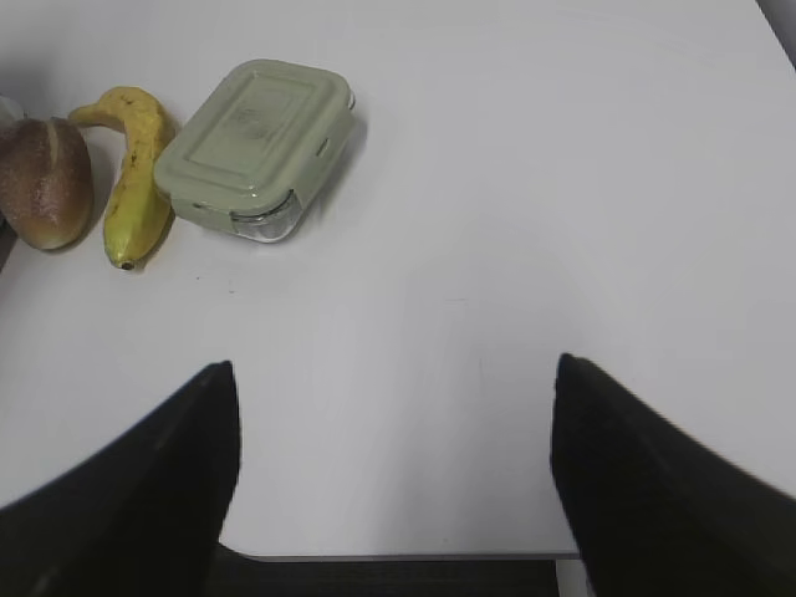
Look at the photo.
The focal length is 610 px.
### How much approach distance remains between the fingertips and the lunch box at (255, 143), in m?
0.314 m.

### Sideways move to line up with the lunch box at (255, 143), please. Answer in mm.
88 mm to the left.

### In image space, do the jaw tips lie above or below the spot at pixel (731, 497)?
Above.

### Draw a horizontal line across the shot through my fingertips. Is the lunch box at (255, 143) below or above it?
Above.

